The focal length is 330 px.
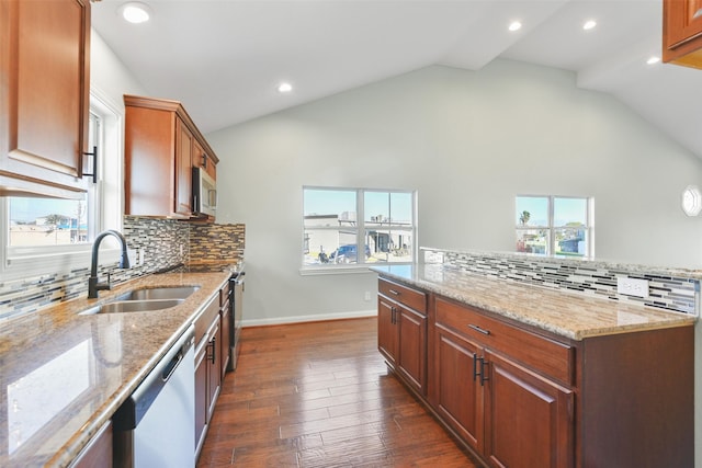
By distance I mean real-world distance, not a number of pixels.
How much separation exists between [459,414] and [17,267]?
219 centimetres

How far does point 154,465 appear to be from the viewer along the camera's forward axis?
3.14 ft

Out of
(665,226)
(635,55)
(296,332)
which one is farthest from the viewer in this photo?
(665,226)

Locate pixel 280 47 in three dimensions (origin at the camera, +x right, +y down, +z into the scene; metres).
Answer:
(-0.58, -1.52, 2.66)

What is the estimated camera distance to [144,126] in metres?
2.29

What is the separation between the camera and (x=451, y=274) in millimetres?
2627

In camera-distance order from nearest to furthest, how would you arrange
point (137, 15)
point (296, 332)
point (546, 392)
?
1. point (546, 392)
2. point (137, 15)
3. point (296, 332)

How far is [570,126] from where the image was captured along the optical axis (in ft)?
18.4

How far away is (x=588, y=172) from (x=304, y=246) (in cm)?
509

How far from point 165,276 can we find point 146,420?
199cm

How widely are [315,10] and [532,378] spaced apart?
2.62 m

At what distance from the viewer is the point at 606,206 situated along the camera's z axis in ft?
19.0

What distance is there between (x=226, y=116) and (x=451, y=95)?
3.30 m

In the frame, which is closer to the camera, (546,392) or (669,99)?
(546,392)

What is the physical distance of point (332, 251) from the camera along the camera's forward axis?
15.3 feet

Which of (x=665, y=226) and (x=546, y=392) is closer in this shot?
(x=546, y=392)

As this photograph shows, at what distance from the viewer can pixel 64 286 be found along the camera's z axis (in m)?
1.63

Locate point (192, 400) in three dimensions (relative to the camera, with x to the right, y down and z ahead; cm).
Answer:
(-69, 73, 142)

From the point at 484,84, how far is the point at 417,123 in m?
1.36

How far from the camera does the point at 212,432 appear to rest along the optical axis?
6.73 ft

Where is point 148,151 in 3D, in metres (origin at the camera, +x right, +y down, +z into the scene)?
(-1.43, -0.58, 2.29)

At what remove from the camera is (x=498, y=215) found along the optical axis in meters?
5.20

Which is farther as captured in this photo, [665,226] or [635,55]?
[665,226]
